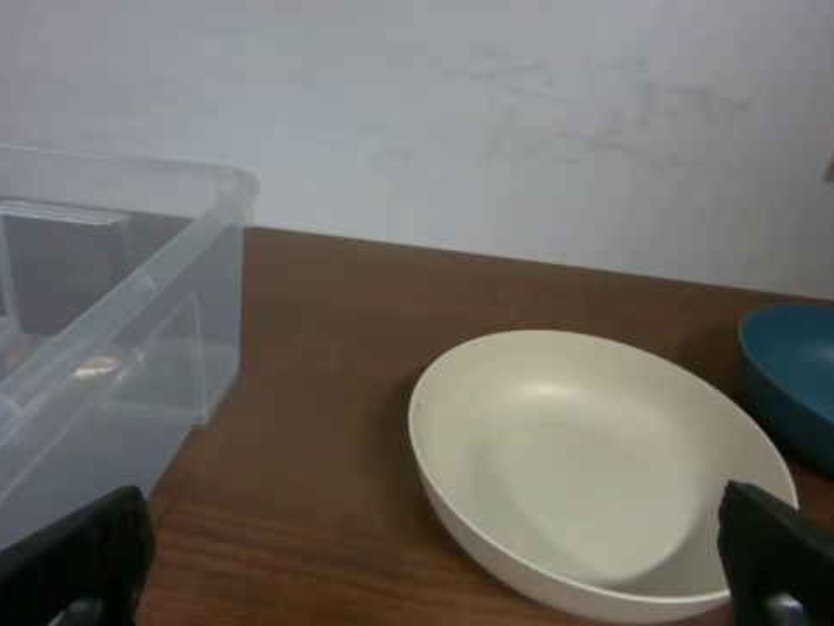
[request] Is the gripper situated to the left of the bowl seen at (584,446)?
[reply] Yes
[request] Which direction on screen, down or up, brings the container seen at (58,254) to the bowl seen at (584,446)?
[reply] down
[request] Against the bowl seen at (584,446), is the container seen at (58,254) positioned right or left in this shot?
[reply] left
